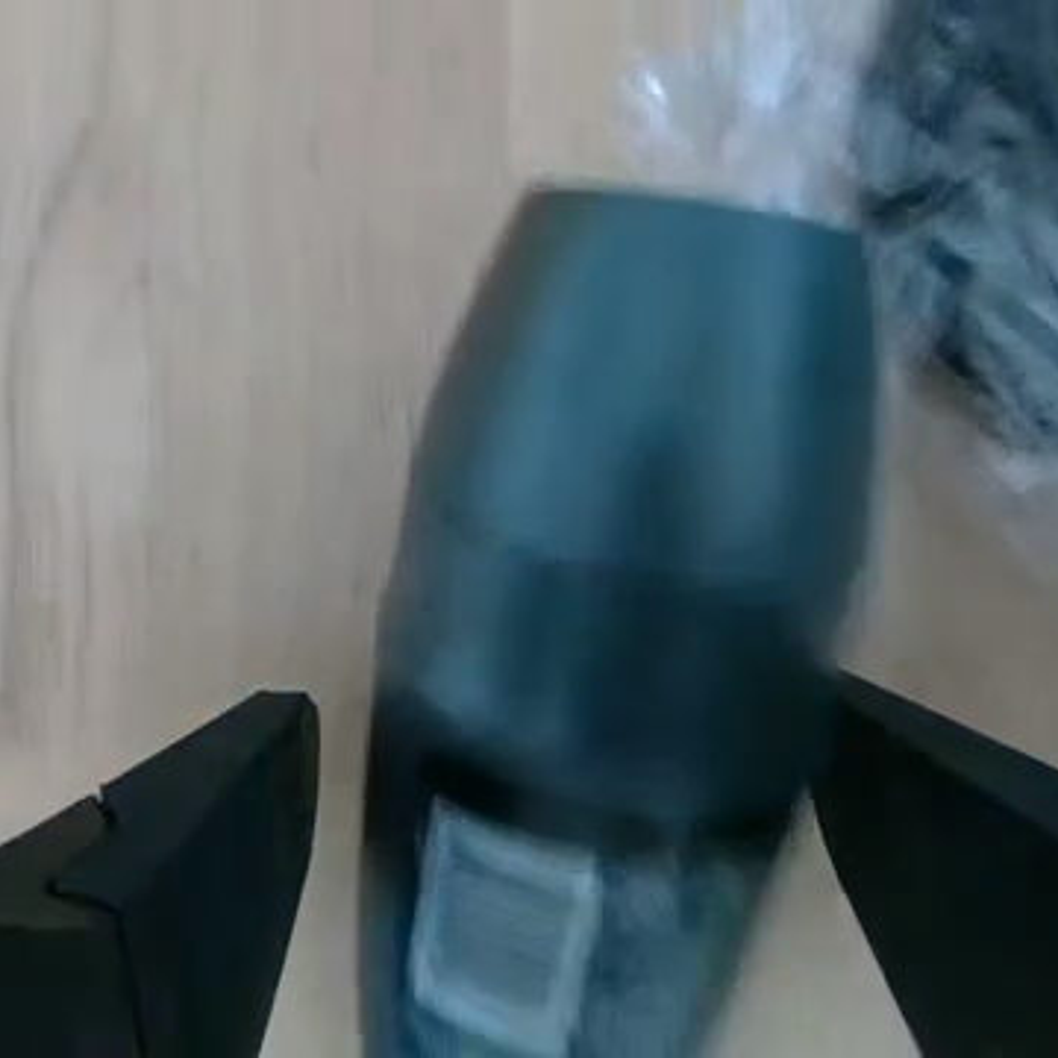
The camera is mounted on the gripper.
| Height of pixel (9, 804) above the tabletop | 0.0 centimeters |
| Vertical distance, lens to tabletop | 11.5 centimeters |
